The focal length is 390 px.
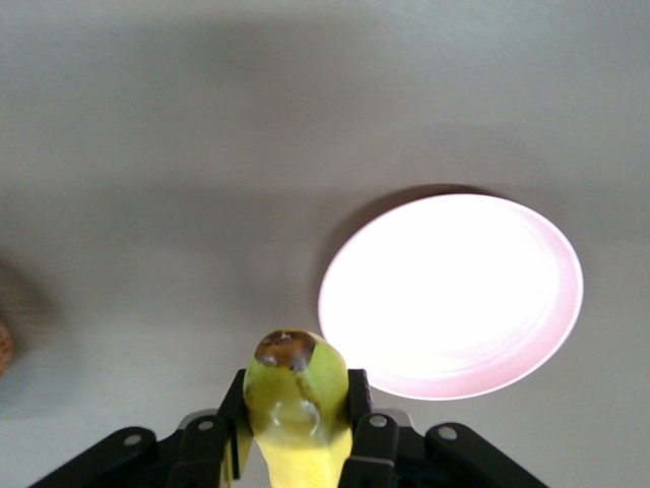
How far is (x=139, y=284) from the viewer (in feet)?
1.12

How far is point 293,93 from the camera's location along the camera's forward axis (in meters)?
0.26

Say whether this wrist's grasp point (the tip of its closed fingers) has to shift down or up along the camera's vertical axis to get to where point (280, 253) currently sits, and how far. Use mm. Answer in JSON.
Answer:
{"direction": "up", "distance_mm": 53}

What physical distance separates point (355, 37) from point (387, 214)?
11.3 centimetres

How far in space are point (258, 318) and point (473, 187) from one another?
21.0cm

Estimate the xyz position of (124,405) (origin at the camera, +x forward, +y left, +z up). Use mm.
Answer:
(421, 220, -172)

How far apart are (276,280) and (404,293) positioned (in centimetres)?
10.6

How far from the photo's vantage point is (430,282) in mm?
314

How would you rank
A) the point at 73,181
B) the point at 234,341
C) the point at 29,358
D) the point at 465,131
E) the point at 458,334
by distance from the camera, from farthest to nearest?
the point at 29,358, the point at 234,341, the point at 458,334, the point at 73,181, the point at 465,131

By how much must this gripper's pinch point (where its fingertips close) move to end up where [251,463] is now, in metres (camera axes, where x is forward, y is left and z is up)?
(0.294, 0.079, -0.195)

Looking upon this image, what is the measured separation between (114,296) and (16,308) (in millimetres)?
101

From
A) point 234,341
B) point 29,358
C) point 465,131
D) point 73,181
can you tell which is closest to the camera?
point 465,131

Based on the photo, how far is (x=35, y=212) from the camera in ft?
1.02

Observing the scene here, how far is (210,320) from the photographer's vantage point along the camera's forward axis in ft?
1.17

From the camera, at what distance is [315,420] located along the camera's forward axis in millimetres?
126

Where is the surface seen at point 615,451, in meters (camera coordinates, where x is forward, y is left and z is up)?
(0.412, -0.305, -0.218)

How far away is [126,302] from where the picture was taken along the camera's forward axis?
35.1 cm

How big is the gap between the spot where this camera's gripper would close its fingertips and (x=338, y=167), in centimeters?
16.4

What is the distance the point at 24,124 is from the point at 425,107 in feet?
0.92

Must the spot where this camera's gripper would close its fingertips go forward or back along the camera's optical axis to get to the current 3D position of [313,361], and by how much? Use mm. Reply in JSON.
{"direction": "back", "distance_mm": 34}

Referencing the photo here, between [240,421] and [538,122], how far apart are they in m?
0.25

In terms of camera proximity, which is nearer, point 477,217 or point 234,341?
point 477,217

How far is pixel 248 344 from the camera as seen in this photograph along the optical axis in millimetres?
367

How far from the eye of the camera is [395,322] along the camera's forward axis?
1.101ft

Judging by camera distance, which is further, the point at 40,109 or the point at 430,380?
the point at 430,380

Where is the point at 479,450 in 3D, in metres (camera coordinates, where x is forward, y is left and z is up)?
(0.100, -0.039, -0.053)

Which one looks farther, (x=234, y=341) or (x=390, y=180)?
(x=234, y=341)
